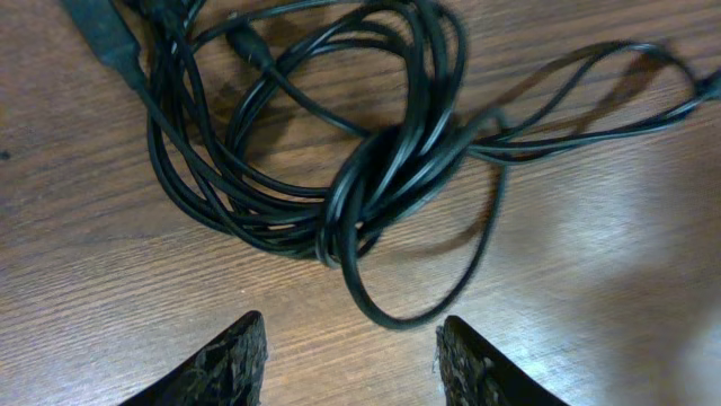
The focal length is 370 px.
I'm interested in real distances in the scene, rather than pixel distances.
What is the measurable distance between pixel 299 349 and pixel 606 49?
0.186 metres

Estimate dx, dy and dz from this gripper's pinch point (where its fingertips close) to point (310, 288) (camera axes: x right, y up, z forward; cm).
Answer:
(-2.0, -0.1, 5.7)

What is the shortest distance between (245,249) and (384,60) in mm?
94

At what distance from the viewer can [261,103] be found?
0.457 ft

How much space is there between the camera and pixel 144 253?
0.466 feet

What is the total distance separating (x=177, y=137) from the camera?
0.126 meters

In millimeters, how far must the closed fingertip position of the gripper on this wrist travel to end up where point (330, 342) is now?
67

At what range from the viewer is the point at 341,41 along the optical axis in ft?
0.465

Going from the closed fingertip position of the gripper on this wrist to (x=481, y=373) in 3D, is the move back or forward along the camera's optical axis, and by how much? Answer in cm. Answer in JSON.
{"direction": "back", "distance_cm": 2.7}

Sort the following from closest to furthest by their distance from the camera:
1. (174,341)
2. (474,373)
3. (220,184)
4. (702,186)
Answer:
(474,373), (220,184), (174,341), (702,186)

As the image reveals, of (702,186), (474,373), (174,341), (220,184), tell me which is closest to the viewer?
(474,373)

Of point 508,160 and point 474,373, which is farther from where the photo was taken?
point 508,160

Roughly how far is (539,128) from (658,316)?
0.112 metres

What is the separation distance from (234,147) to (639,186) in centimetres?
17.9

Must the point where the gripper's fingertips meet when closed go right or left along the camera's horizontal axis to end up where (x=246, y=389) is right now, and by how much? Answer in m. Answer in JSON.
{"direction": "left", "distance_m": 0.023}

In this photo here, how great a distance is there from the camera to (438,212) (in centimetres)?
15.6

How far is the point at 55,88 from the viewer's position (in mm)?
132

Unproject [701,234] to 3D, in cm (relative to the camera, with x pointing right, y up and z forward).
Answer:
(16.4, -1.5, 17.5)

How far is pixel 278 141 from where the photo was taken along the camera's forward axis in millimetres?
144

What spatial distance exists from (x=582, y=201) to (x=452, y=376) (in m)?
0.120

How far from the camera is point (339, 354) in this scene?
0.515ft

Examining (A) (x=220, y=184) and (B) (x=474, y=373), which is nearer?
(B) (x=474, y=373)

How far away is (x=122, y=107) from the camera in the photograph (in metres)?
0.135

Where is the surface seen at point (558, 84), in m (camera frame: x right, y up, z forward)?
(0.085, 0.052, 0.157)

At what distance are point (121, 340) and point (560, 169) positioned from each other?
0.648ft

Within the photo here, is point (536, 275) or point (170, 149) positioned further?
point (536, 275)

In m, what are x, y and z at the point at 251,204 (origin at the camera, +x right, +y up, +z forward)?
(-0.038, 0.000, 0.127)
